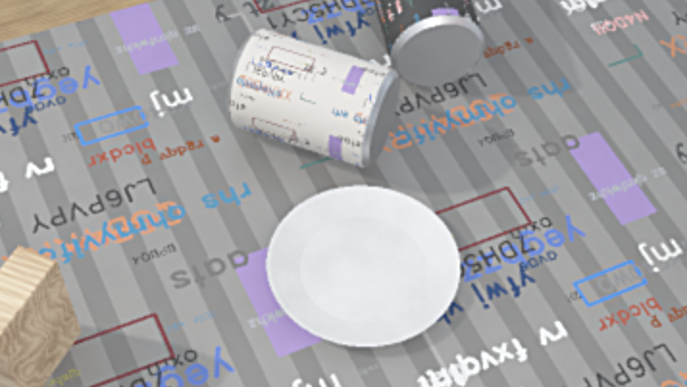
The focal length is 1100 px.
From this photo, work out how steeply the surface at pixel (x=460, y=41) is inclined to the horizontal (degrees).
90
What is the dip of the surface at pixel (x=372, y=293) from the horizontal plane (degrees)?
0
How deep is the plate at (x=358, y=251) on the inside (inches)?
0.3
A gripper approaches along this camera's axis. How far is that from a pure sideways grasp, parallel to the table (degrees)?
52
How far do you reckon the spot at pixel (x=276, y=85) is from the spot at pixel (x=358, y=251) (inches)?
5.1
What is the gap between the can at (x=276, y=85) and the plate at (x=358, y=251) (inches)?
0.5
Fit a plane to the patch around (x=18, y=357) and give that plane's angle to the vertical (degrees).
0
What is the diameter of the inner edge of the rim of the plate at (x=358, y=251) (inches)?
5.2
